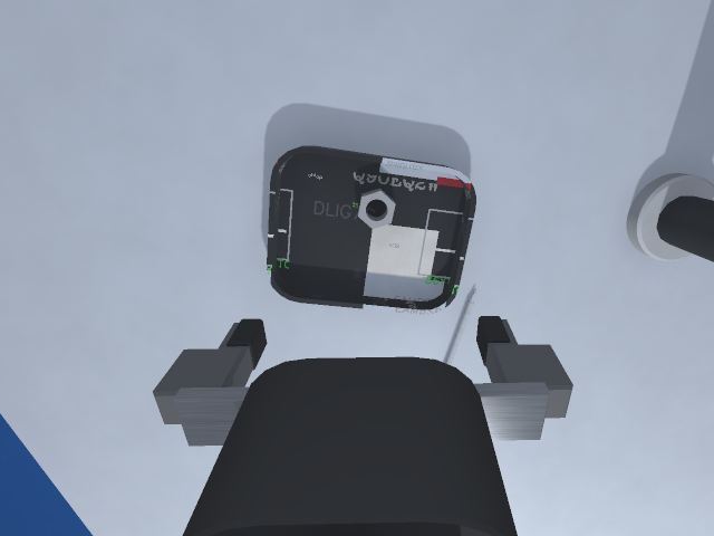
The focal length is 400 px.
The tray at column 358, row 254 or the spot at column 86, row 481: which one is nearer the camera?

tray at column 358, row 254

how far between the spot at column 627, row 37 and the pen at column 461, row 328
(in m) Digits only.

0.318

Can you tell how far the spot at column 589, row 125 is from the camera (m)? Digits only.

0.359

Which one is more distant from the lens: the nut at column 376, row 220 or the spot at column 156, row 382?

spot at column 156, row 382

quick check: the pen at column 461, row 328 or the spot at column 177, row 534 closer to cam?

pen at column 461, row 328

